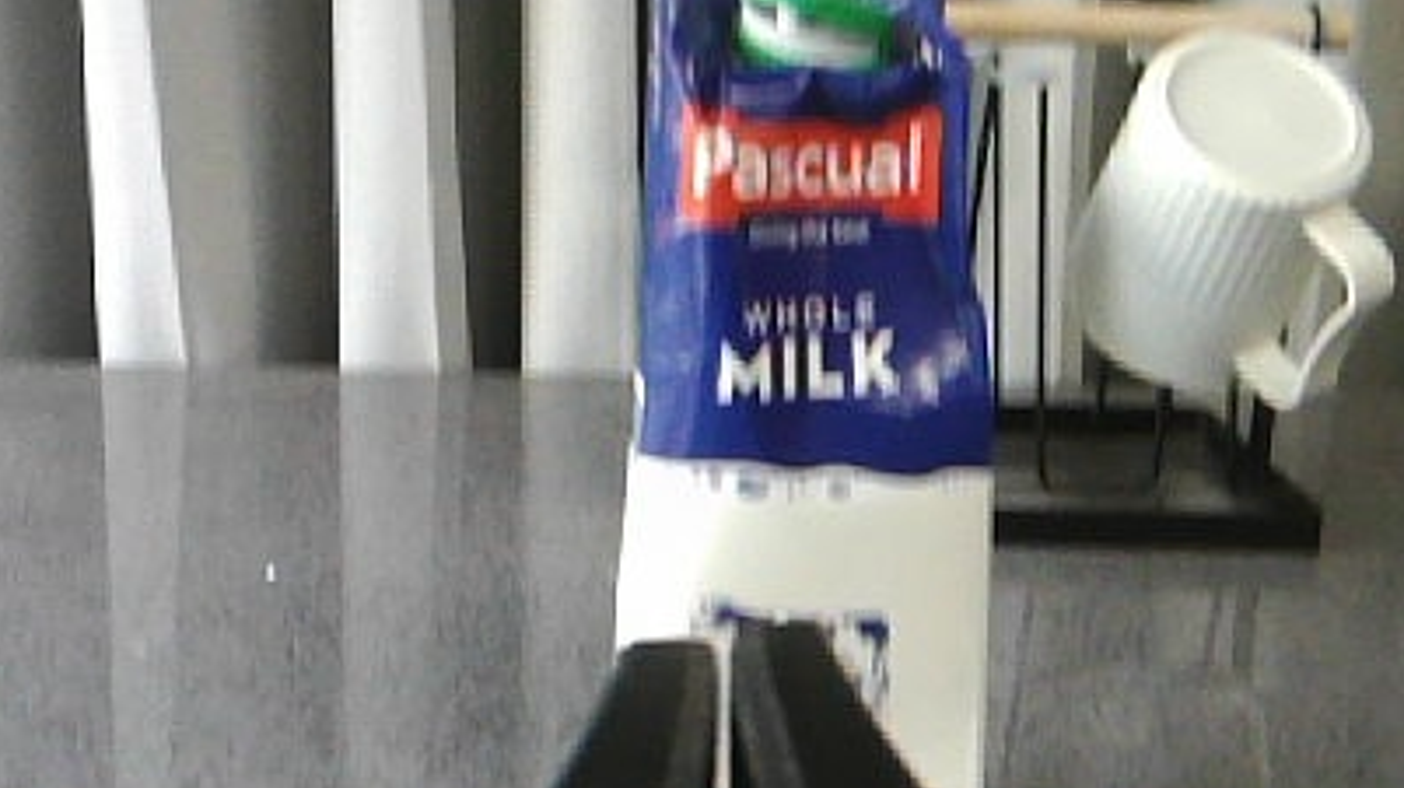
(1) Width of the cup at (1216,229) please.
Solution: 0.097 m
